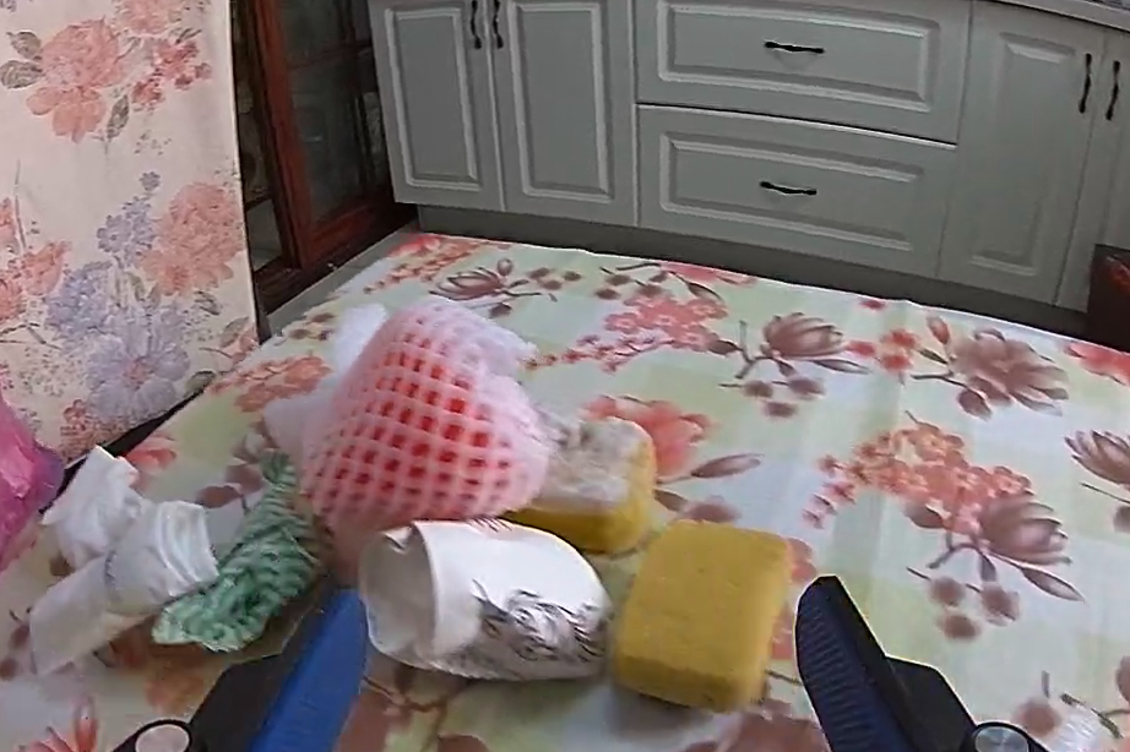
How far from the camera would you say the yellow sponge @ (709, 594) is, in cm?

The depth is 23.9 centimetres.

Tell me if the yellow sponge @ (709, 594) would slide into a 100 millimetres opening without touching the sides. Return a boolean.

True

